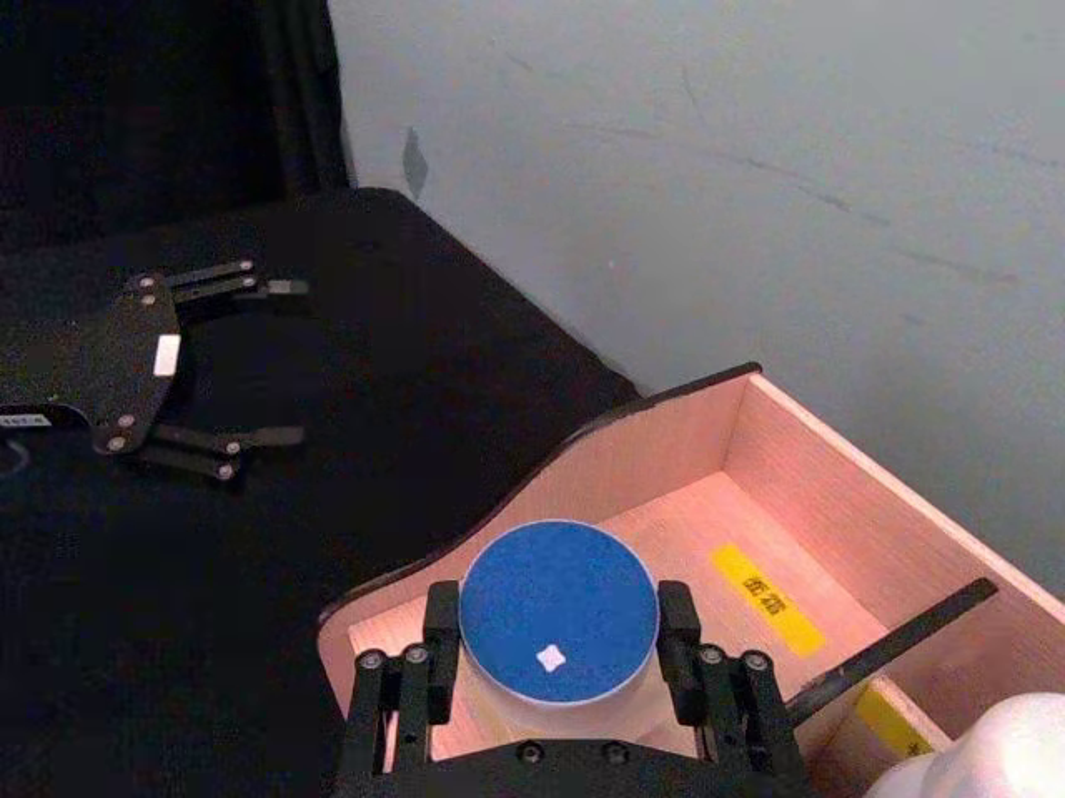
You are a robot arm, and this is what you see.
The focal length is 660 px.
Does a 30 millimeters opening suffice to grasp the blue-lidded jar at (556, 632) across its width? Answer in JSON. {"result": false}
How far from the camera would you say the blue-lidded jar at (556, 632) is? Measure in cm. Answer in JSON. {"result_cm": 15.1}
